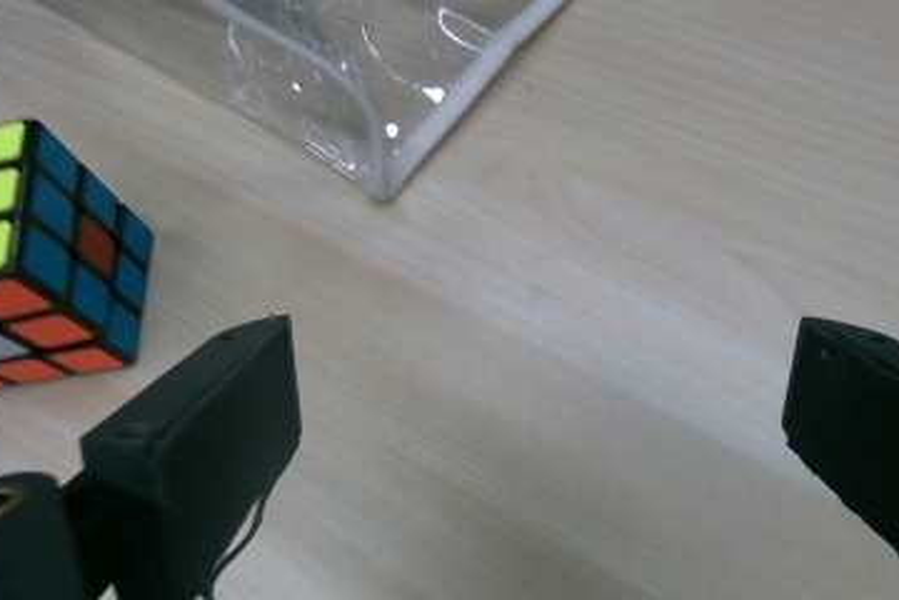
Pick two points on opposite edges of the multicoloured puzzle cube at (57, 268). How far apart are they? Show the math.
Actual size ≈ 7.4 cm
Edges: (57, 141), (57, 376)
Size in pixels = 376 - 141 = 235 px
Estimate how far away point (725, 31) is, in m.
0.26
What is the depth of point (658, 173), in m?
0.22
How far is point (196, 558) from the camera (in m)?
0.06
